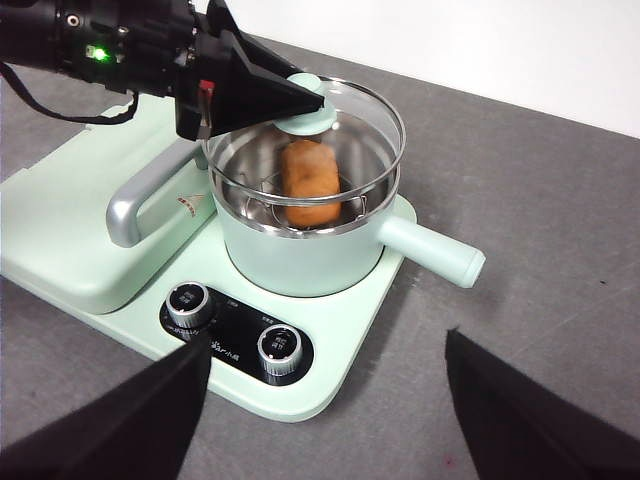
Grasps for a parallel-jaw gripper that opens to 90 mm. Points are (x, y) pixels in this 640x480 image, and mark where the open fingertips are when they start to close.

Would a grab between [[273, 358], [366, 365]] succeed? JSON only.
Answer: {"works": false, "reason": "finger_hits_object"}

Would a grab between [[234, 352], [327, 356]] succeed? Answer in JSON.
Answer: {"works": true}

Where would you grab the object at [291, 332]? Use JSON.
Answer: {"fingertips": [[244, 358], [316, 348]]}

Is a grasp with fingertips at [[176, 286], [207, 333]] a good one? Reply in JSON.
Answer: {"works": true}

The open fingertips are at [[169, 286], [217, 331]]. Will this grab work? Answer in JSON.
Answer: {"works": true}

